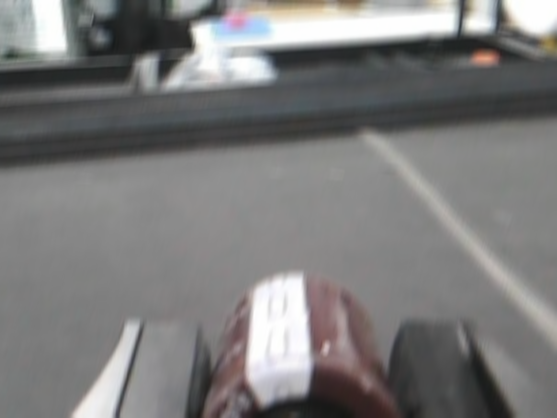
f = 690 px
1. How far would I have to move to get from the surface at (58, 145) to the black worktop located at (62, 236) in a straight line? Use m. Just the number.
0.357
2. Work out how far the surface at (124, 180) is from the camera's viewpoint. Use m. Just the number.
1.104
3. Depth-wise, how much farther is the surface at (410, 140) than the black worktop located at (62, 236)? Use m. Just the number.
0.310
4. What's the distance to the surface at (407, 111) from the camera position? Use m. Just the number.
1.316
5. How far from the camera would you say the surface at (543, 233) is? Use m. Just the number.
0.871
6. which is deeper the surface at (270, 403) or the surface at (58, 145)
surface at (58, 145)
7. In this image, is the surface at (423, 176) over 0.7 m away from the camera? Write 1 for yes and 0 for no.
1
